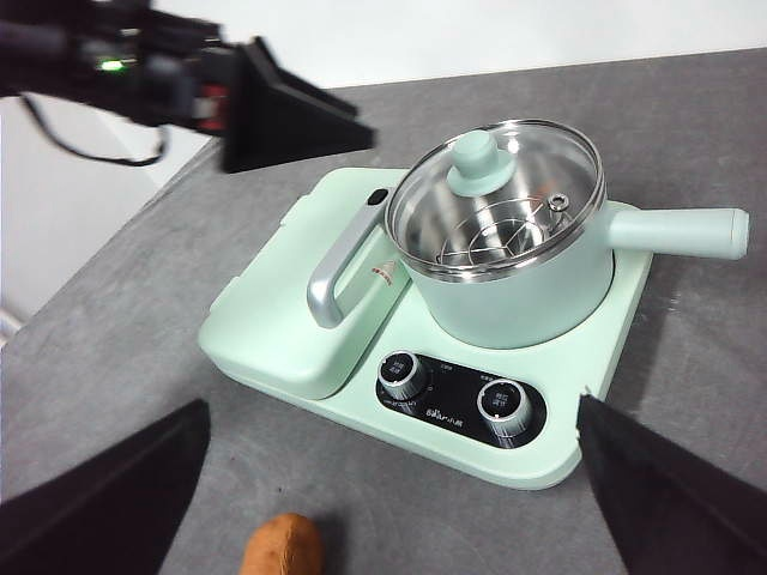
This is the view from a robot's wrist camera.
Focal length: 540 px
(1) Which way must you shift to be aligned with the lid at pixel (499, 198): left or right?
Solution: My answer: right.
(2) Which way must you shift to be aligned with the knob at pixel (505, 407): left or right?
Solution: My answer: right.
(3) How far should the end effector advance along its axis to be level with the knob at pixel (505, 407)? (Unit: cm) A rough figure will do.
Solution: About 20 cm.
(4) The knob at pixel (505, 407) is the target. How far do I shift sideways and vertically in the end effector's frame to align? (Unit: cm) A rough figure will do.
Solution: It's 7 cm to the right and 13 cm down in the gripper's frame.
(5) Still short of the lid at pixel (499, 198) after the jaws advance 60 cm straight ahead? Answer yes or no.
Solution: No
